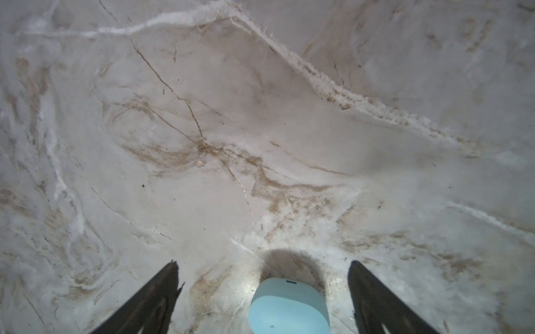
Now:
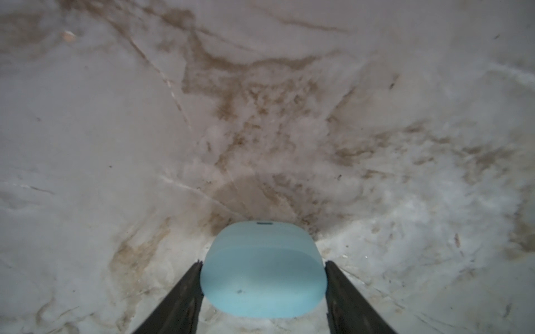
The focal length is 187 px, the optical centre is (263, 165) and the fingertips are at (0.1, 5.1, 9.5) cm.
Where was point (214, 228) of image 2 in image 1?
[259, 278]
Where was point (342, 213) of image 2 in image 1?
[348, 284]
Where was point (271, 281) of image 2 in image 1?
[294, 324]
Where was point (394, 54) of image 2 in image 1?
[379, 189]
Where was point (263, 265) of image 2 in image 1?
[289, 312]
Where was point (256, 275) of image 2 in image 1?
[284, 318]
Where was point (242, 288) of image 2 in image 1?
[274, 324]
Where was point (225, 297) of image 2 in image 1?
[262, 328]
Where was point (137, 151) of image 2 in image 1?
[221, 223]
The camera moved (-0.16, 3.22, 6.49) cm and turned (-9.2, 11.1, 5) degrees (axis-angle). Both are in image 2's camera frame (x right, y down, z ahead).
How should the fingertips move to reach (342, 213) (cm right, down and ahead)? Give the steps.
Same point in image 1: (348, 284)
Lens distortion: small
Corrected for the turn = (348, 284) rotated by (9.2, -11.1, -5) degrees = (310, 234)
Parallax in x = 310 - 342 = -32 px
Pixels from centre = 310 - 263 = 47 px
Depth = (focal length · move right - pixels from centre · move ahead) / parallax = (187 · (-0.16) - 47 · 6.49) / (-32) = (-29.92 - 305.03) / (-32) = -334.95 / (-32) = 10.5 cm
Right of the camera ≈ 4.4 cm
Down from the camera ≈ 2.5 cm
From the fingertips = (right, down, depth) - fingertips = (4.4, 2.5, 10.5) - (0.1, 5.1, 9.5) = (4.3, -2.6, 1.0) cm
Between the fingers? no
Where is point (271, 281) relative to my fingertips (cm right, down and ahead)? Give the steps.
Same point in image 1: (294, 324)
Lens distortion: small
Corrected for the turn = (294, 324) rotated by (9.2, -11.1, -5) degrees = (267, 275)
Parallax in y = 275 - 281 = -6 px, too small to triangulate
Depth by eye ≈ 8.3 cm
Right of the camera ≈ 0.4 cm
Down from the camera ≈ 4.8 cm
From the fingertips = (right, down, depth) - fingertips = (0.4, 4.8, 8.3) - (0.1, 5.1, 9.5) = (0.3, -0.3, -1.2) cm
Between the fingers? yes
